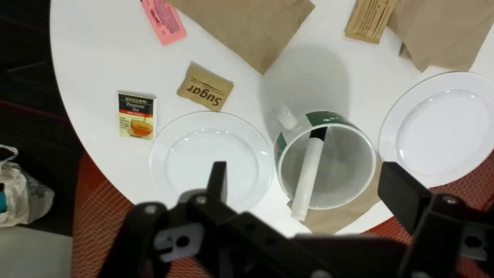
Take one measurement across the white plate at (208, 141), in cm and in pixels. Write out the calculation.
Real size ≈ 18.0 cm
Edges: (154, 143), (271, 171)
Size in the image = sqrt((271 - 154)^2 + (171 - 143)^2) = 120 px
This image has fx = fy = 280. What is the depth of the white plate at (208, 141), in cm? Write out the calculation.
Depth = focal length * real size / size in the image = 280 * 18.0 / 120 = 42.0 cm
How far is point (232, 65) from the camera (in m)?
0.369
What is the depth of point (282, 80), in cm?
38.1
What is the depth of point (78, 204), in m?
0.810
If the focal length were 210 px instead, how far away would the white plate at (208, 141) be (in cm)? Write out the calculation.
Depth = focal length * real size / size in the image = 210 * 18.0 / 120 = 31.5 cm
